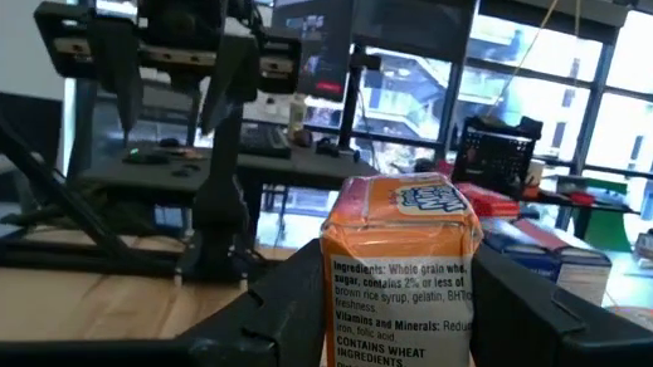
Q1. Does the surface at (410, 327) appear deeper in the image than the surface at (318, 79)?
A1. Nope

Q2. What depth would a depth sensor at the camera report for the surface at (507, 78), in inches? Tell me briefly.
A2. The depth is 146.7 in.

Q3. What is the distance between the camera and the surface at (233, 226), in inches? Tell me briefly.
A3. About 28.4 in from the camera.

